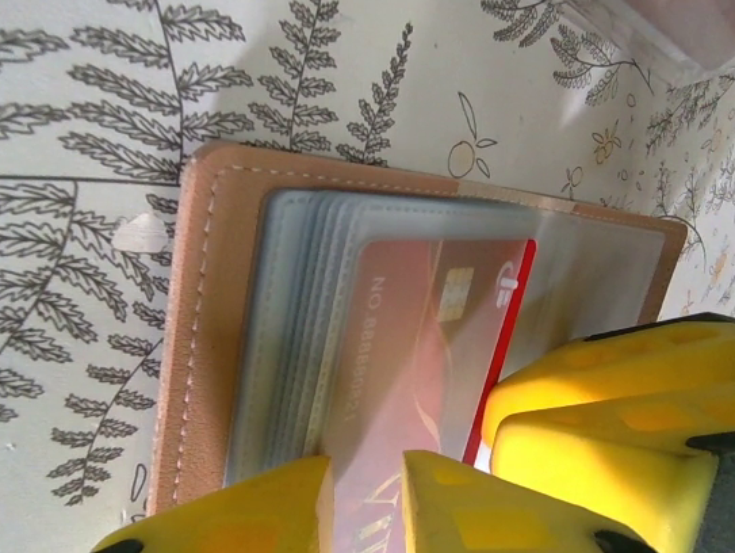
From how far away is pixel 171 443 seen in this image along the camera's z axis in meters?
0.080

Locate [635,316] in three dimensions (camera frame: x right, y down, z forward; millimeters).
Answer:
(86, 13, 170)

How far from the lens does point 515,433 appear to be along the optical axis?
10.5cm

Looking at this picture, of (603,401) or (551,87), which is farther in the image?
(551,87)

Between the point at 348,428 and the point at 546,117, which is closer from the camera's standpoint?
the point at 348,428

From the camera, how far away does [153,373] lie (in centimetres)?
8.1

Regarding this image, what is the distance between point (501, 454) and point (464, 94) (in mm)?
74

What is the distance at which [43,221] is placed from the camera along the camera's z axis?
0.064 m

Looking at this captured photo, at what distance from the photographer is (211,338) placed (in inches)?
3.05

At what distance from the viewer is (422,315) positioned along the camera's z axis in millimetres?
97

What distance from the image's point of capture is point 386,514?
112mm

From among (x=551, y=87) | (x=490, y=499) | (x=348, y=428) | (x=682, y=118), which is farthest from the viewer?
(x=682, y=118)

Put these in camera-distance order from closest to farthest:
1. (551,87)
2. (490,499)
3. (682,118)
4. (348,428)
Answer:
(490,499), (348,428), (551,87), (682,118)

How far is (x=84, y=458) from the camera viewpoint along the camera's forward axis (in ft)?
0.254

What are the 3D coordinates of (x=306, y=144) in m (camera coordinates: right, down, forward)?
(-0.010, -0.021, 0.086)

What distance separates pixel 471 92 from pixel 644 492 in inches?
3.14

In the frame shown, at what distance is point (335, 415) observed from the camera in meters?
0.090

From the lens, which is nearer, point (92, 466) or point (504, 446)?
point (92, 466)

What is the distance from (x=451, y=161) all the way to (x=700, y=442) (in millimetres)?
67

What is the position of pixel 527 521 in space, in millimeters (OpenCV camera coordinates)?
(21, 32, 69)

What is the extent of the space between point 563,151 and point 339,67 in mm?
78

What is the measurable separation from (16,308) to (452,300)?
0.071 metres
